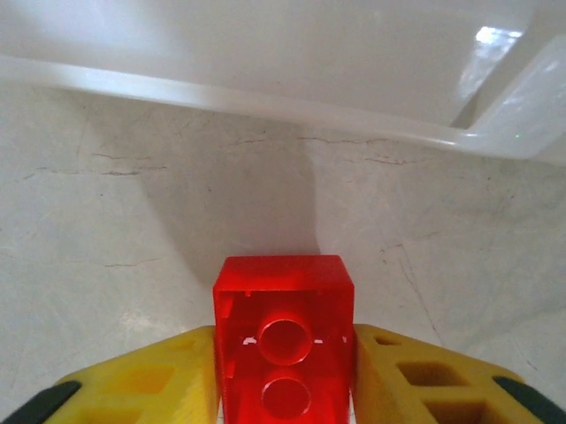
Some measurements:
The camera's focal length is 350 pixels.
Depth estimate for the spot at 376,199, please.
About 9.6cm from the camera.

For this image, determine the depth of the red brick at 283,296.
The camera is 7.8cm from the red brick at 283,296.

What is the true 3D distance from the spot at 72,263 to the red brick at 283,296?
About 6.6cm apart.

Estimate the distance between the camera and the spot at 39,195.
The camera is 9.6cm from the spot at 39,195.

How far is the spot at 376,199 to the spot at 538,310?
I get 6.2cm.

Could you check which is nearer to the camera, the spot at 240,310 or the spot at 72,263?
The spot at 240,310, it seems.

Camera-to-spot at 476,16 range?
Depth: 8.5cm.

